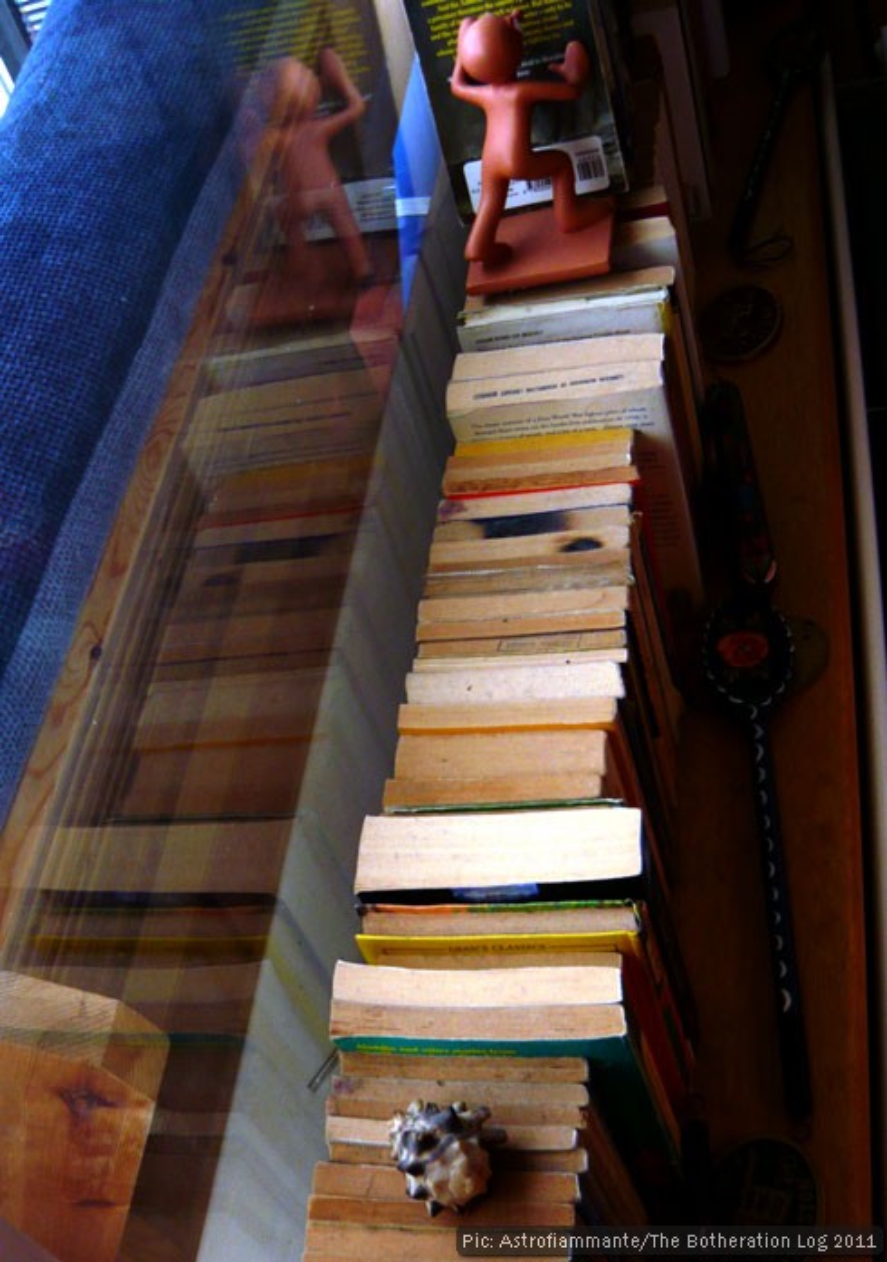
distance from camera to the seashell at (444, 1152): 0.742 m
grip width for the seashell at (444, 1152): 0.039 m
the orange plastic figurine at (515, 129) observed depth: 0.989 m
